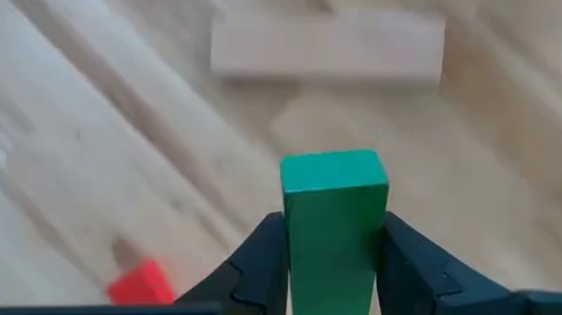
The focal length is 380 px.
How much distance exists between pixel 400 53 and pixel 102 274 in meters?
0.225

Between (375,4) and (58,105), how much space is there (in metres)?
0.204

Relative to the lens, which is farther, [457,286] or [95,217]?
[95,217]

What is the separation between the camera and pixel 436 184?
19.9 centimetres

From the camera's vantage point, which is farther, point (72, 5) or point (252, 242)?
point (72, 5)

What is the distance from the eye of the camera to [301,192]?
8.6cm

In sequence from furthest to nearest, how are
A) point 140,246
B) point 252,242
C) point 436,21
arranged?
1. point 140,246
2. point 436,21
3. point 252,242

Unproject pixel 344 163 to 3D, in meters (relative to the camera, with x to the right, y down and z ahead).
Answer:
(0.016, 0.001, 0.093)

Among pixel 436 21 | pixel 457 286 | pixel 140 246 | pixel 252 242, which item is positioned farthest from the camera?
pixel 140 246

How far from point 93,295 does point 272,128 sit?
6.31 inches

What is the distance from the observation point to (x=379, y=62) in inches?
7.96

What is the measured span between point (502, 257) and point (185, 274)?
181 mm

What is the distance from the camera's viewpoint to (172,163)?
22.8 cm

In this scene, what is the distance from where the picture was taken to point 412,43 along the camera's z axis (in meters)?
0.199

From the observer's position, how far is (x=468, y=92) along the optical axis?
0.194 metres

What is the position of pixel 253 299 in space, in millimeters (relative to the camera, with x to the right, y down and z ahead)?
(-4, 23, 60)

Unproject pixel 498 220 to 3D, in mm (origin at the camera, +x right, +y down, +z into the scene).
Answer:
(116, 34, 194)

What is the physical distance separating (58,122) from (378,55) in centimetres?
20.2

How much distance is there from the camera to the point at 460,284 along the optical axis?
0.208ft

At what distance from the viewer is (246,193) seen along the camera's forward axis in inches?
8.65

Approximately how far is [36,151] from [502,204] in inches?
11.16

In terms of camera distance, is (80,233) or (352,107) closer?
(352,107)

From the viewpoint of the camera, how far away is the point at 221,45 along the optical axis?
0.219 metres
